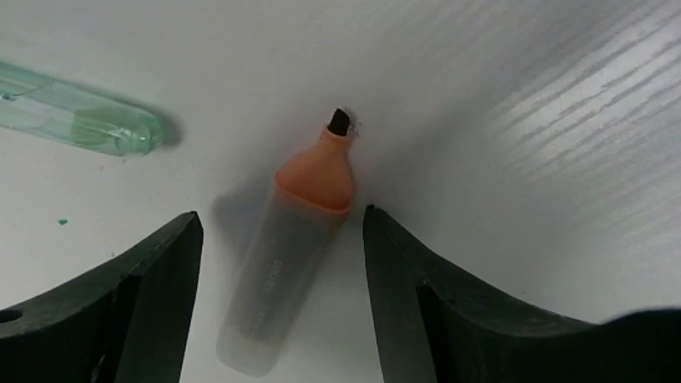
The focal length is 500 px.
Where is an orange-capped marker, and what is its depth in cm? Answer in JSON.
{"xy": [312, 197], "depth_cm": 14.8}
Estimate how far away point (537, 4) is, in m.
0.118
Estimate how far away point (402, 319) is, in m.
0.096
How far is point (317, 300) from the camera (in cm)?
17.0
